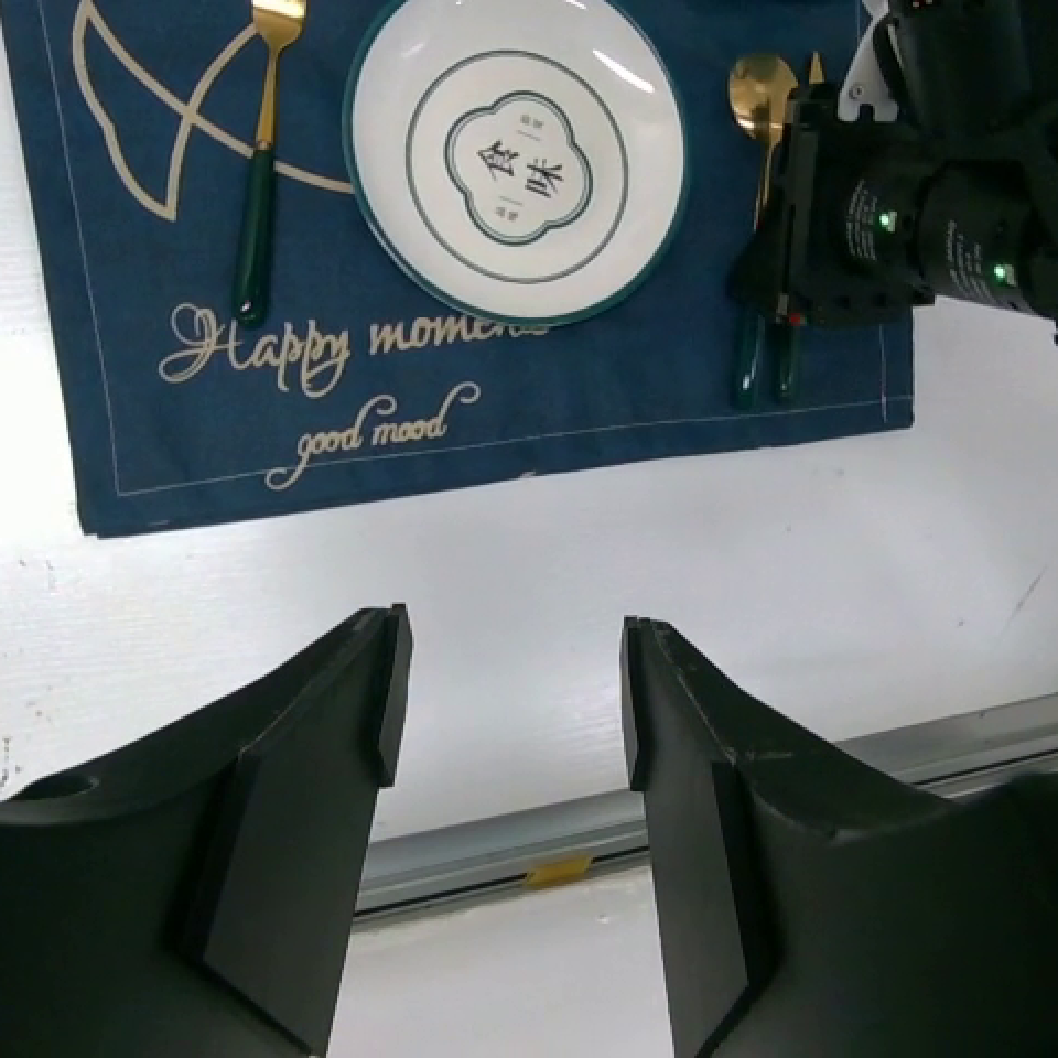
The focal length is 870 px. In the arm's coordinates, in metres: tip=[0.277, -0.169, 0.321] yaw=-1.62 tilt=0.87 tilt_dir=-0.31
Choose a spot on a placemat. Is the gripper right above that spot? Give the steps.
Placemat: at (371, 391)
Going straight down, the gripper lands at: (360, 539)
Error right in the picture ≈ 0.005 m
Error up in the picture ≈ 0.075 m
Picture right, in the arm's axes = (cos(yaw), sin(yaw)) = (cos(-1.62), sin(-1.62)) = (-0.049, -0.999)
Picture up, in the arm's axes = (-sin(yaw), cos(yaw)) = (0.999, -0.049)
Move = error right · picture right + error up · picture up = 0.005 · (-0.049, -0.999) + 0.075 · (0.999, -0.049) = (0.075, -0.009) m
Target = tip + move = (0.277, -0.169) + (0.075, -0.009) = (0.352, -0.178) m
Distance to move = √(0.075² + (-0.009)²) = 0.076 m
Lined up (within 0.02 m)? 0.076 ≥ 0.02, so no
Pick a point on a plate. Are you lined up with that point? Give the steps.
Plate: at (516, 142)
Going straight down, the gripper lands at: (360, 539)
Error right in the picture ≈ 0.079 m
Error up in the picture ≈ 0.205 m
Picture right, in the arm's axes = (cos(yaw), sin(yaw)) = (cos(-1.62), sin(-1.62)) = (-0.049, -0.999)
Picture up, in the arm's axes = (-sin(yaw), cos(yaw)) = (0.999, -0.049)
Move = error right · picture right + error up · picture up = 0.079 · (-0.049, -0.999) + 0.205 · (0.999, -0.049) = (0.201, -0.089) m
Target = tip + move = (0.277, -0.169) + (0.201, -0.089) = (0.478, -0.258) m
Distance to move = √(0.201² + (-0.089)²) = 0.220 m
Lined up (within 0.02 m)? 0.220 ≥ 0.02, so no
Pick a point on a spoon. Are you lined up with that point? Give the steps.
Spoon: at (761, 87)
Going straight down, the gripper lands at: (360, 539)
Error right in the picture ≈ 0.218 m
Error up in the picture ≈ 0.249 m
Picture right, in the arm's axes = (cos(yaw), sin(yaw)) = (cos(-1.62), sin(-1.62)) = (-0.049, -0.999)
Picture up, in the arm's axes = (-sin(yaw), cos(yaw)) = (0.999, -0.049)
Move = error right · picture right + error up · picture up = 0.218 · (-0.049, -0.999) + 0.249 · (0.999, -0.049) = (0.238, -0.230) m
Target = tip + move = (0.277, -0.169) + (0.238, -0.230) = (0.515, -0.399) m
Distance to move = √(0.238² + (-0.230)²) = 0.331 m
Lined up (within 0.02 m)? 0.331 ≥ 0.02, so no
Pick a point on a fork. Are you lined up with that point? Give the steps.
Fork: at (276, 34)
Going straight down, the gripper lands at: (360, 539)
Error right in the picture ≈ -0.039 m
Error up in the picture ≈ 0.243 m
Picture right, in the arm's axes = (cos(yaw), sin(yaw)) = (cos(-1.62), sin(-1.62)) = (-0.049, -0.999)
Picture up, in the arm's axes = (-sin(yaw), cos(yaw)) = (0.999, -0.049)
Move = error right · picture right + error up · picture up = -0.039 · (-0.049, -0.999) + 0.243 · (0.999, -0.049) = (0.245, 0.027) m
Target = tip + move = (0.277, -0.169) + (0.245, 0.027) = (0.522, -0.142) m
Distance to move = √(0.245² + 0.027²) = 0.246 m
Lined up (within 0.02 m)? 0.246 ≥ 0.02, so no
